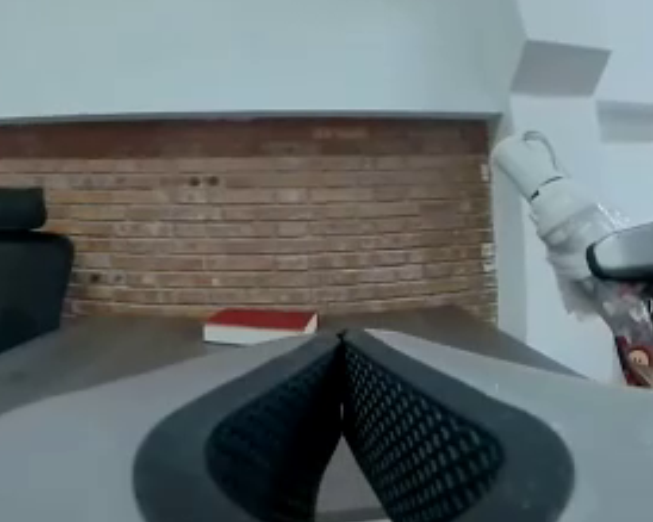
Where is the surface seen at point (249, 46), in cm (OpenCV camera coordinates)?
(-29.2, -74.8, 111.4)

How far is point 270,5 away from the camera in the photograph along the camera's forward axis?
1097 millimetres

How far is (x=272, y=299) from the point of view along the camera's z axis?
1366 mm

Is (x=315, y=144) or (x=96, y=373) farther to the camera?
(x=315, y=144)

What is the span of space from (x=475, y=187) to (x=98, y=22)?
1660 mm

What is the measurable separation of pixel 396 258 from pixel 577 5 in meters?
1.234

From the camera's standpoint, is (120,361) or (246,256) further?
(246,256)

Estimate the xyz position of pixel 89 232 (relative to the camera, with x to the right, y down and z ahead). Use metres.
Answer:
(-0.920, -0.064, 1.293)

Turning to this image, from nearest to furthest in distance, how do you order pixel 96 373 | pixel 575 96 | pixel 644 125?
pixel 96 373 < pixel 575 96 < pixel 644 125

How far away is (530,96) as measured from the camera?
1149 mm

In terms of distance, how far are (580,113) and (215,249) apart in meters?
1.534

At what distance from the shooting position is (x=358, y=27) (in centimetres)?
112.6

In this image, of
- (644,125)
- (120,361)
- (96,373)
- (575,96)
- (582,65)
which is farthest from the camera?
(644,125)

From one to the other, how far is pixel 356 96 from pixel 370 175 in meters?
0.312

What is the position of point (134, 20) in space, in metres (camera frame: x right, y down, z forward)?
(-0.760, -0.860, 1.071)

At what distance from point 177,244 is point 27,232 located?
1.799 ft

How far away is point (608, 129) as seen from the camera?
4.535 ft

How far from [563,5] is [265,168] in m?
1.317

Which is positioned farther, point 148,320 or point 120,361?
point 148,320

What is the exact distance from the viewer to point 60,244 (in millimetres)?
1122

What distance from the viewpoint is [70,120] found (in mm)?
1150

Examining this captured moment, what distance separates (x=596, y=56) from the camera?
3.312 feet

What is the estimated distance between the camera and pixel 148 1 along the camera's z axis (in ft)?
3.490
